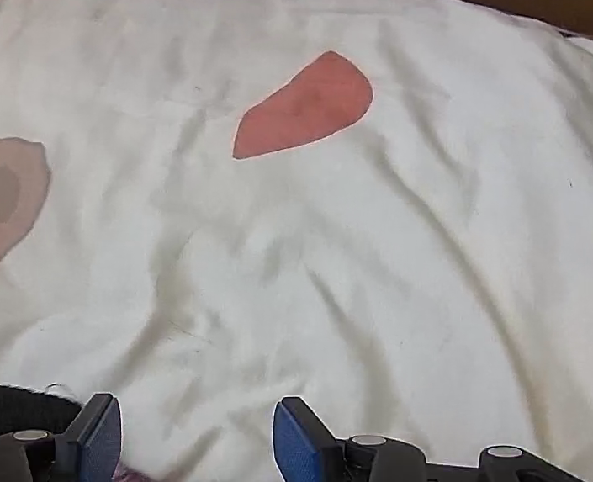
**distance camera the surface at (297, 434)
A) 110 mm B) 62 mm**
A

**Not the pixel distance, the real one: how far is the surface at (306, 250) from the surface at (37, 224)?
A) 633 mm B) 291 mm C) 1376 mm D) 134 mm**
D

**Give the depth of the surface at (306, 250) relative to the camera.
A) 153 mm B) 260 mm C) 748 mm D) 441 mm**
B

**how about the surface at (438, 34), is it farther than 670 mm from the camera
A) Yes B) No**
B

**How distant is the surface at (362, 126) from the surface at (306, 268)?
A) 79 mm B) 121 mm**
A

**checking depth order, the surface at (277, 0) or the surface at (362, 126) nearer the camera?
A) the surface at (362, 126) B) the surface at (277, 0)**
A

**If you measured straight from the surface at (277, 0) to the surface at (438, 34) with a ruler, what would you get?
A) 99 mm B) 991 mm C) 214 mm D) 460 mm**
A

